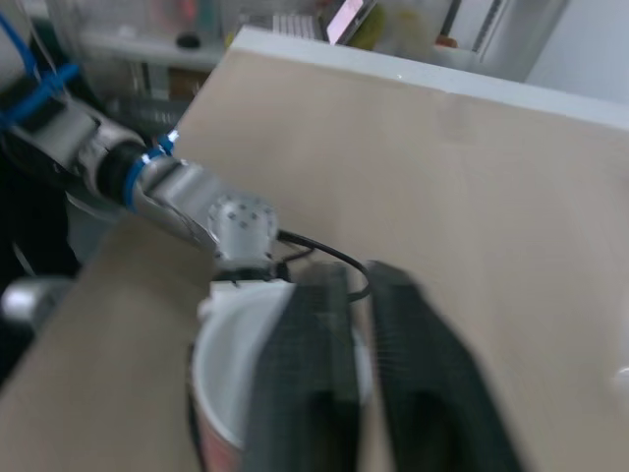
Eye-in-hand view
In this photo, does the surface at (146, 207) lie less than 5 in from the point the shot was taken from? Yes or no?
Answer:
no
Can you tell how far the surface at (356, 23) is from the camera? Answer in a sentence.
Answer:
From the look of it, the surface at (356, 23) is 32.7 in from the camera.
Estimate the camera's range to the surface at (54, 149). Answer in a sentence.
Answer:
In camera coordinates, the surface at (54, 149) has a depth of 11.8 in.
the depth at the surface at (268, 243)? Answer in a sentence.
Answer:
The surface at (268, 243) lies at roughly 11.2 in from the camera.
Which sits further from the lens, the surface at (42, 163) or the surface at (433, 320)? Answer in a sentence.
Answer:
Seen from the camera, of the surface at (433, 320) and the surface at (42, 163) the further one is the surface at (42, 163).
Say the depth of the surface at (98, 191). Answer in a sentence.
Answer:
Seen from the camera, the surface at (98, 191) lies at a depth of 12.4 in.
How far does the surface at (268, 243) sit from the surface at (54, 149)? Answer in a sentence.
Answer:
The Euclidean distance from the surface at (54, 149) to the surface at (268, 243) measures 7.3 in.
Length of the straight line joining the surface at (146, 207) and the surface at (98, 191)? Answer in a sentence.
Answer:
A string stretched from the surface at (146, 207) to the surface at (98, 191) would measure 2.1 in.
